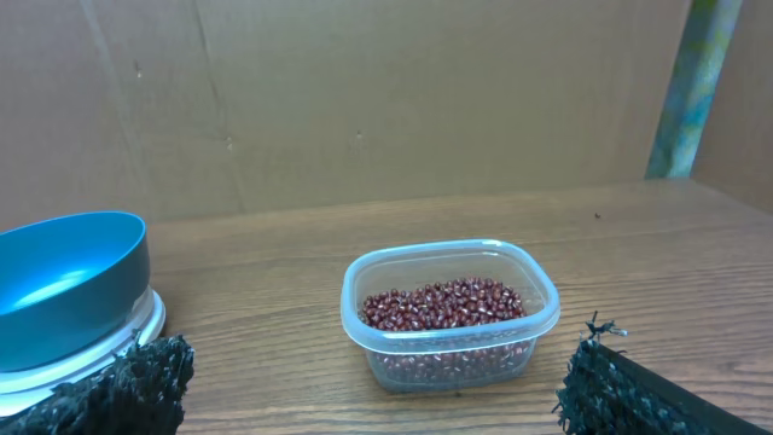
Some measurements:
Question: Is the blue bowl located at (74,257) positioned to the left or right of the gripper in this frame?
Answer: left

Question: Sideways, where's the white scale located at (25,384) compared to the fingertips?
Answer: left: 26.5 cm

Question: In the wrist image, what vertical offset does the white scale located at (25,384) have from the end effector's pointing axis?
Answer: down: 16.3 cm

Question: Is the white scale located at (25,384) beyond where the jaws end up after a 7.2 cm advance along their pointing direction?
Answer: yes

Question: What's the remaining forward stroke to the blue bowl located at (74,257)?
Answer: roughly 26.4 cm

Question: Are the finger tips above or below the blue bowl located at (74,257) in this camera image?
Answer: below

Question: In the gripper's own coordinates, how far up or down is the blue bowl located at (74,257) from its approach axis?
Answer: down: 13.0 cm

